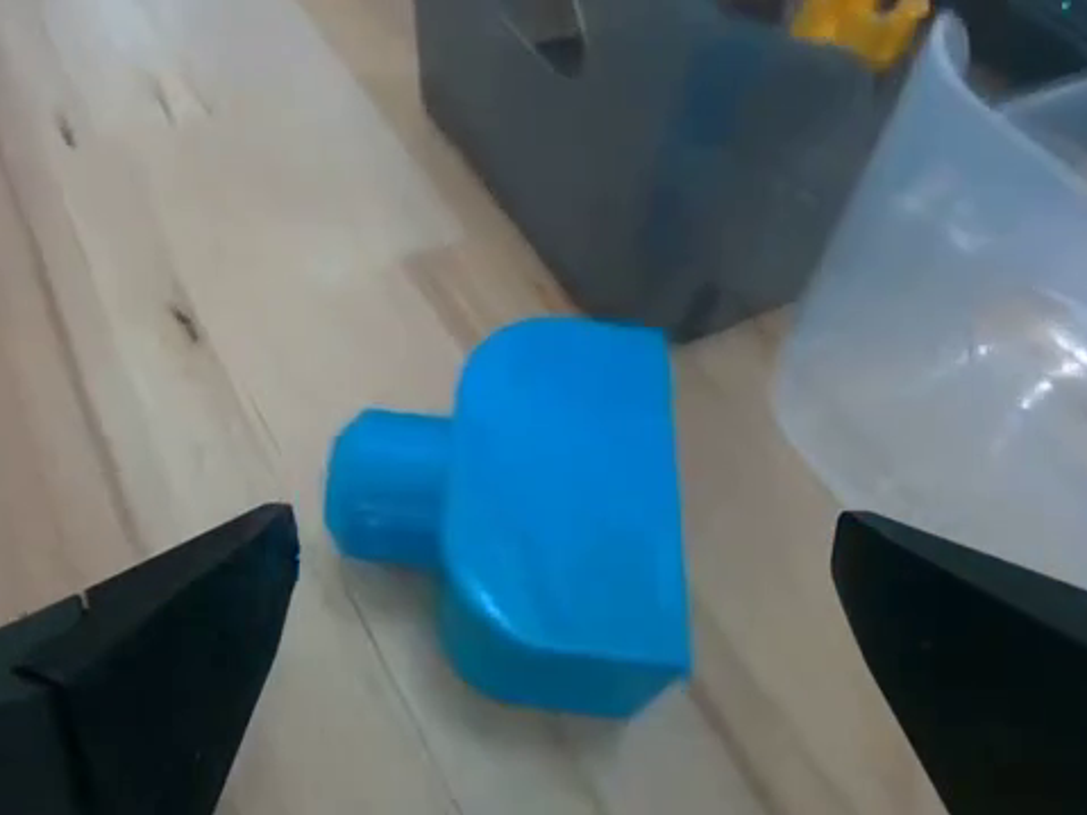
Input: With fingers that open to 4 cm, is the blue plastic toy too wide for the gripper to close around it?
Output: Yep
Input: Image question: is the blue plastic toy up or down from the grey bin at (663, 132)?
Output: Down
